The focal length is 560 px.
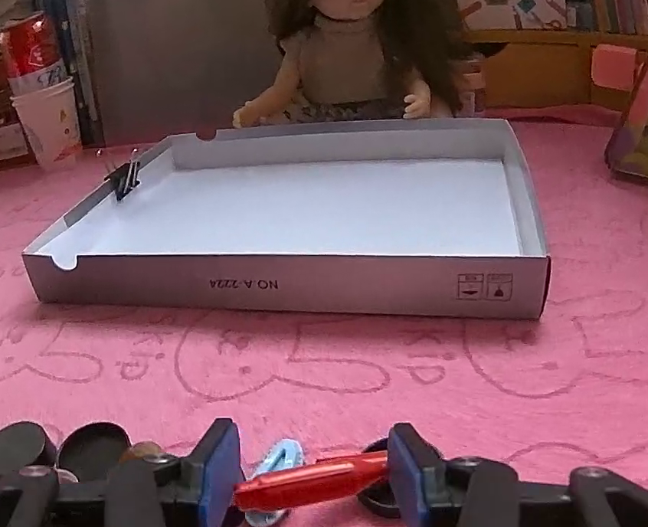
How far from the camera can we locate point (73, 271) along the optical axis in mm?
313

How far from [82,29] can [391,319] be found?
53.6 cm

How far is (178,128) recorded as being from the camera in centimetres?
62.5

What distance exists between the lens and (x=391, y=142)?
18.39 inches

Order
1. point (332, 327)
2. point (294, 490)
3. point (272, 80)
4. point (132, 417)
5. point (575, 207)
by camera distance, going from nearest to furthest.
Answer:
point (294, 490)
point (132, 417)
point (332, 327)
point (575, 207)
point (272, 80)

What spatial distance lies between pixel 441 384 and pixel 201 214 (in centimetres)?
24.5

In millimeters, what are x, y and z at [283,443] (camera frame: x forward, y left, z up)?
(208, 15, -68)

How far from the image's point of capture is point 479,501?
0.264 feet

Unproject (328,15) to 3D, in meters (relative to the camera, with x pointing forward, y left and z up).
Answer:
(0.489, -0.005, 0.227)

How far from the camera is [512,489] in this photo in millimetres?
83

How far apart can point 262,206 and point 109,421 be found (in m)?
0.220

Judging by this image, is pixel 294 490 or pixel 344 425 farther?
pixel 344 425

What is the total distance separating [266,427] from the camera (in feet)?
0.750

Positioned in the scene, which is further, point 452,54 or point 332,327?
point 452,54

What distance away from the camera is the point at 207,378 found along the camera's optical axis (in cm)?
25.8

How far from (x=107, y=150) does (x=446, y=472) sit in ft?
2.020

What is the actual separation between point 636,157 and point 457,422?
0.963 feet

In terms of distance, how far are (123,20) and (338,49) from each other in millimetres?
274

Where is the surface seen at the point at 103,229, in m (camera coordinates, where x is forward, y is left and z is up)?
(0.398, 0.162, 0.026)

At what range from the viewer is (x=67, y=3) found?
0.573 metres

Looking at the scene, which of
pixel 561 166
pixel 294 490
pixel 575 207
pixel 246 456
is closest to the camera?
pixel 294 490

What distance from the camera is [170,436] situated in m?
0.228

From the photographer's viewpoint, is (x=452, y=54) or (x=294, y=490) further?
(x=452, y=54)
